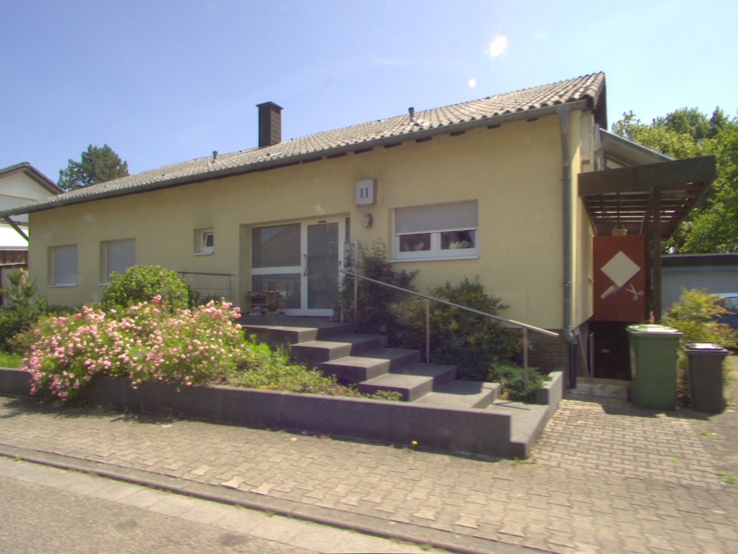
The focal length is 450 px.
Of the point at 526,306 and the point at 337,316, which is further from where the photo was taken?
the point at 337,316

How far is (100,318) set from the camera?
684 cm

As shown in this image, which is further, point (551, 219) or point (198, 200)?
point (198, 200)

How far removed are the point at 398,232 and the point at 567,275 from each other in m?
3.11

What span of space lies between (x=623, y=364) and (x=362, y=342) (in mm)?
10747

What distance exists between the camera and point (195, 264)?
36.2 feet

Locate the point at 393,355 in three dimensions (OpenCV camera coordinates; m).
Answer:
(0.35, 1.07, 6.45)

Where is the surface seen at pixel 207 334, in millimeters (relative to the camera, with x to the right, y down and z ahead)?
(-2243, 761, 6294)

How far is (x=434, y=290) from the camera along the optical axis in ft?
26.4

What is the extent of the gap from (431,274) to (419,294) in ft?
4.39

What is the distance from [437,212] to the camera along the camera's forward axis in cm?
822

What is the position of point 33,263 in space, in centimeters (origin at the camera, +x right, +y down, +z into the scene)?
(-1091, -42, 1473)

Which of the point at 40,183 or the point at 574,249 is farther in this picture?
the point at 40,183

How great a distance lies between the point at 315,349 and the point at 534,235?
395 cm

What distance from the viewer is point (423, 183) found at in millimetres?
8186

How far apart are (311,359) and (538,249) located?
3.99 metres

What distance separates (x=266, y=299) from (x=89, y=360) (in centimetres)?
475

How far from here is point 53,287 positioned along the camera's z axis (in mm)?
14136

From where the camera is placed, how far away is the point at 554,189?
7.12 meters

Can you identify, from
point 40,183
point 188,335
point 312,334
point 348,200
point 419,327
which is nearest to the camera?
point 188,335

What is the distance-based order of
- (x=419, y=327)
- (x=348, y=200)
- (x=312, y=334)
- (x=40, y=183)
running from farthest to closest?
(x=40, y=183) → (x=348, y=200) → (x=419, y=327) → (x=312, y=334)

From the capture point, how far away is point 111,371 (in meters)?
5.81

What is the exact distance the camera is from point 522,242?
24.1ft
